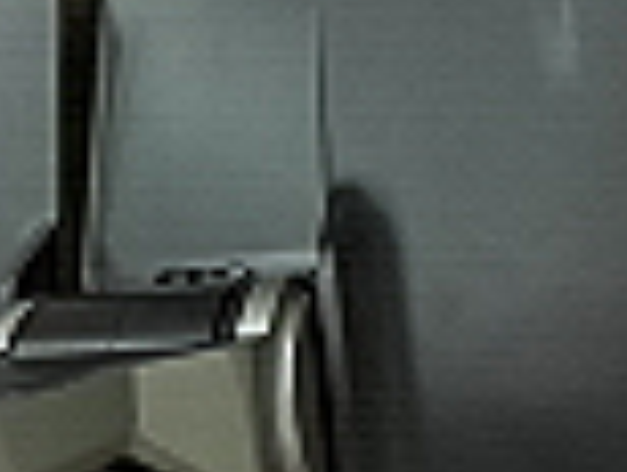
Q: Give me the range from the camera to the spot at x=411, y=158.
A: 16 in.
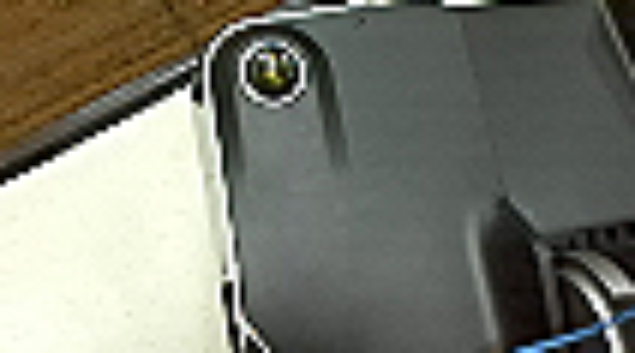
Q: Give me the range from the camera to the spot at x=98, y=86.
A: 28 in.
